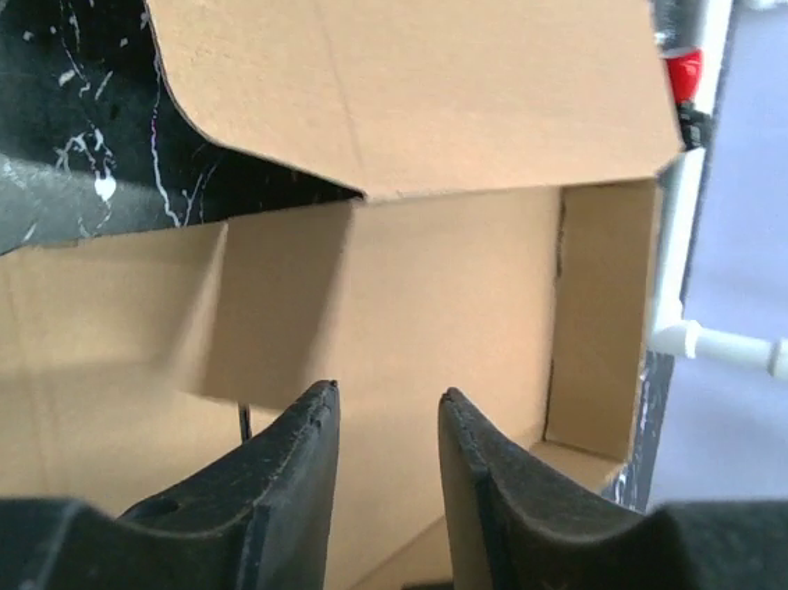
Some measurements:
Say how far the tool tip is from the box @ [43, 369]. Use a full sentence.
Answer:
The box @ [43, 369] is located 94 millimeters from the end effector's fingertips.
